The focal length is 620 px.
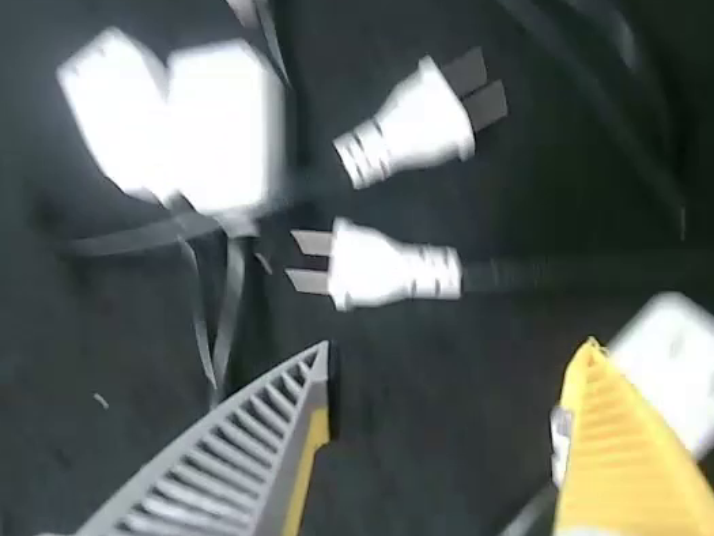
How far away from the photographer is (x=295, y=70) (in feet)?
0.651

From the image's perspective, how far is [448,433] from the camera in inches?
7.30

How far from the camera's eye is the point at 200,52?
207 millimetres

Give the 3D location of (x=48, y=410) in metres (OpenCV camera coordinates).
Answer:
(-0.110, 0.051, 0.224)

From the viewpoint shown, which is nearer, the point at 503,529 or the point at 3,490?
the point at 503,529

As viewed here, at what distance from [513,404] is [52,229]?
0.553ft

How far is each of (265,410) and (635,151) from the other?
0.126m

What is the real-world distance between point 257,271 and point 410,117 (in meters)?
0.069

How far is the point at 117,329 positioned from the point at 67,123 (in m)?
0.075

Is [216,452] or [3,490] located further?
[3,490]

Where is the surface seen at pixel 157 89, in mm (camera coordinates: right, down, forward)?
(-63, -56, 197)

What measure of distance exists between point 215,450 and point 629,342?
4.78 inches

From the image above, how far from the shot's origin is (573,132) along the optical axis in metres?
0.176

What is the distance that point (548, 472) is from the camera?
0.582 ft

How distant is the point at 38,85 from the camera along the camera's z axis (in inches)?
8.86

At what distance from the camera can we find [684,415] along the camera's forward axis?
167mm

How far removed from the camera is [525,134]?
0.588ft

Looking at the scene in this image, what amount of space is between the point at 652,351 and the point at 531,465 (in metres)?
0.047

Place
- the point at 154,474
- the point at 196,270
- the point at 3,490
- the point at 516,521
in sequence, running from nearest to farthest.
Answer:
1. the point at 154,474
2. the point at 516,521
3. the point at 196,270
4. the point at 3,490

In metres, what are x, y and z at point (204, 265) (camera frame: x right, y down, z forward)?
(-0.051, -0.001, 0.206)

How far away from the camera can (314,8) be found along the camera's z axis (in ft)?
0.648

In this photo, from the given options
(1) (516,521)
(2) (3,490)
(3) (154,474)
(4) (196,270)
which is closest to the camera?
(3) (154,474)

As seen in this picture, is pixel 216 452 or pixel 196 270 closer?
pixel 216 452
